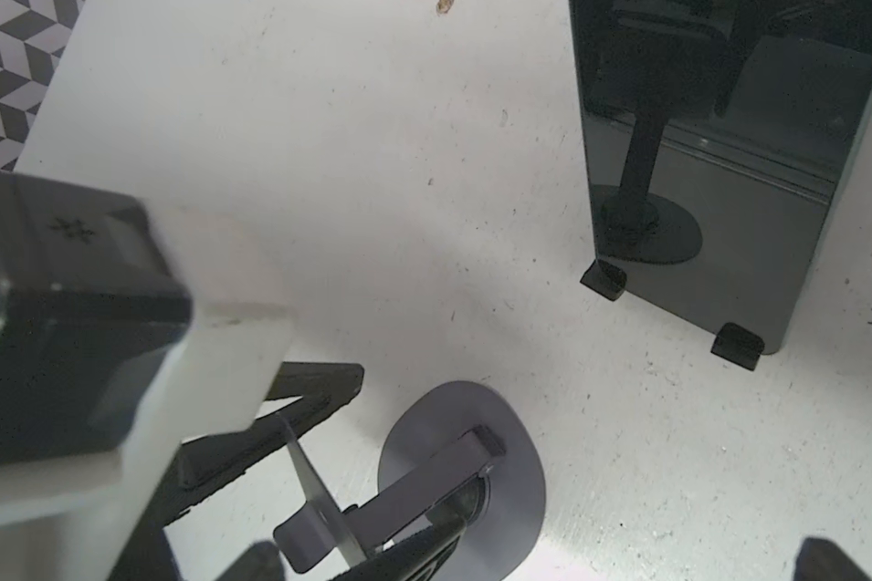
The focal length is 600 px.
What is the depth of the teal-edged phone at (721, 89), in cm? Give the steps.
True size ≈ 6.8 cm
Edge pixels: (574, 45), (863, 133)
Size in pixels = √((863 − 574)² + (133 − 45)²) = 302 px
Distance from the camera = focal length × true size ÷ size in pixels = 600 × 6.8 ÷ 302 = 13.5 cm
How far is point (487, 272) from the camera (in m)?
0.289
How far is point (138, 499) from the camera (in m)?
0.100
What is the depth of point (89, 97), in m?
0.454
